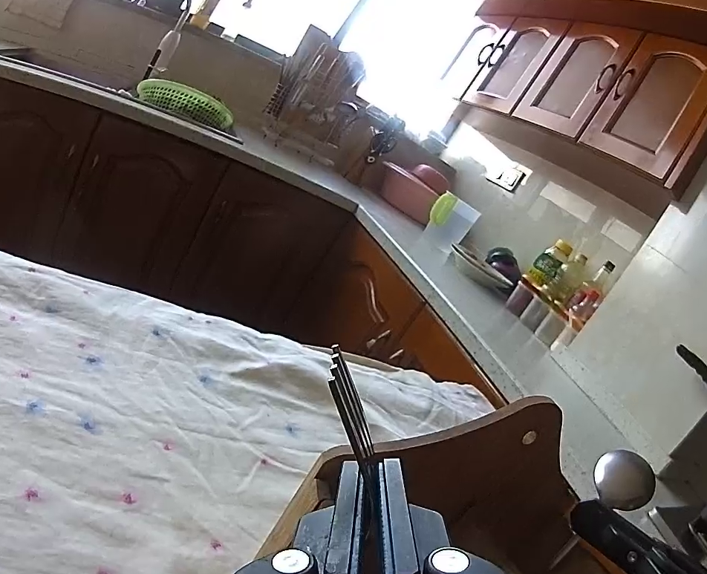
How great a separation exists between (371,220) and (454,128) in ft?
3.56

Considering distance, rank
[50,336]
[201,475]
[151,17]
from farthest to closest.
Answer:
[151,17], [50,336], [201,475]

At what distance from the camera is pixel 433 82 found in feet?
5.58

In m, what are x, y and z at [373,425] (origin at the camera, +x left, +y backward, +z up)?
(-0.018, -0.414, -0.129)

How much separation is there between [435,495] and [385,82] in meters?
1.89

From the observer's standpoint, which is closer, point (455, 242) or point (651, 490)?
point (651, 490)

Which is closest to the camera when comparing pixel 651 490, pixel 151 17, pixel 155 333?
pixel 651 490

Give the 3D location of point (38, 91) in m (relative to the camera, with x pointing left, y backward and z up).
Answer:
(0.723, -0.812, 0.487)

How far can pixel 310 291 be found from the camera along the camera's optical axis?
1.29m

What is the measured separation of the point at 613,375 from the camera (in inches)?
31.27

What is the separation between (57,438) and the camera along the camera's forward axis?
22.1 centimetres

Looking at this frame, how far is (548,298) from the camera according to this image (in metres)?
1.02

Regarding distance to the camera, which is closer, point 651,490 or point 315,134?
point 651,490

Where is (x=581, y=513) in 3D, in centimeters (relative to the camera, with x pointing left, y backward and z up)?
(-10.7, -17.5, -10.2)

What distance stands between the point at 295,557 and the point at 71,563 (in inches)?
6.86

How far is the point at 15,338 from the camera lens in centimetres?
26.3

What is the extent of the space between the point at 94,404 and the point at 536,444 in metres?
0.26

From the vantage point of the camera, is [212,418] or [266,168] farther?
[266,168]

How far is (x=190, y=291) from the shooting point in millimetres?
1194

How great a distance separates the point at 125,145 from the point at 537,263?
1.14m

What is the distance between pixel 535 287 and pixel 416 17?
1.33m

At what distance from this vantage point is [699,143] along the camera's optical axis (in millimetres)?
724

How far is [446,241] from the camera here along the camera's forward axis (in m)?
1.32
